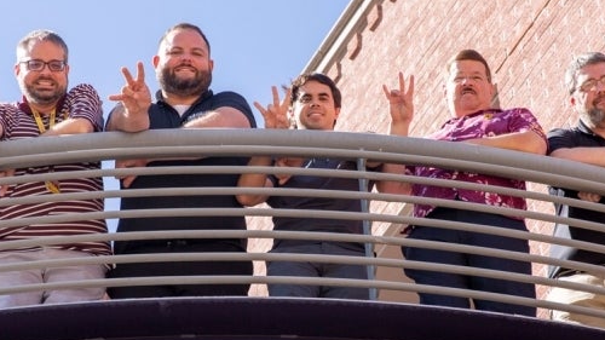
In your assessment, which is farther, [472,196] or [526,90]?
[526,90]

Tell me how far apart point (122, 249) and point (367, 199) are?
108cm

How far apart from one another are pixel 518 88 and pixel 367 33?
8.99ft

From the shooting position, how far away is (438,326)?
7.33 metres

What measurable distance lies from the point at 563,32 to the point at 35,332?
17.1ft

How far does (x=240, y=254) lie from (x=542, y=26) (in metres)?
4.94

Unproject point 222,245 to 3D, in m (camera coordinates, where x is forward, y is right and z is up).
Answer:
(7.85, -0.34, -0.32)

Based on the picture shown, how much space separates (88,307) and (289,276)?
2.90ft

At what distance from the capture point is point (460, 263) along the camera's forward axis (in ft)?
26.4

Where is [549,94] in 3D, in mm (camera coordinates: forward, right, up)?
(11423, 1520, 461)

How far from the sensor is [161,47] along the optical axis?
8322 millimetres

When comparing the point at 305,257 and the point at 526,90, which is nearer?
the point at 305,257

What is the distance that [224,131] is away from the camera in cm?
784

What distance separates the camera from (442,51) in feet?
43.0

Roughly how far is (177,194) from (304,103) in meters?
0.99

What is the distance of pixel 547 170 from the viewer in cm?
809

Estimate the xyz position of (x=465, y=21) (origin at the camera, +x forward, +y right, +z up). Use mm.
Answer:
(12925, 1130, 1033)

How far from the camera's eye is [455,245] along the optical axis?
25.3 feet

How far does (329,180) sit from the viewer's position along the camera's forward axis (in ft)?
27.1

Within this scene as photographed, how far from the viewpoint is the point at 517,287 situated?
26.1ft

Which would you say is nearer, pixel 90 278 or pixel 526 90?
pixel 90 278
